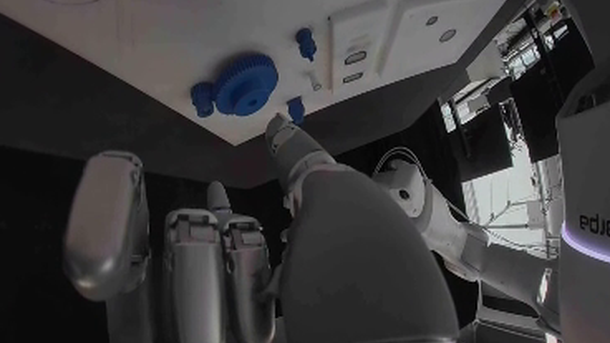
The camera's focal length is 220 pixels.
**Question:** Any idea how wide the gear at (246, 82) is?
1. 6.0 cm
2. 12.7 cm
3. 8.7 cm
4. 4.1 cm
**Answer:** 1

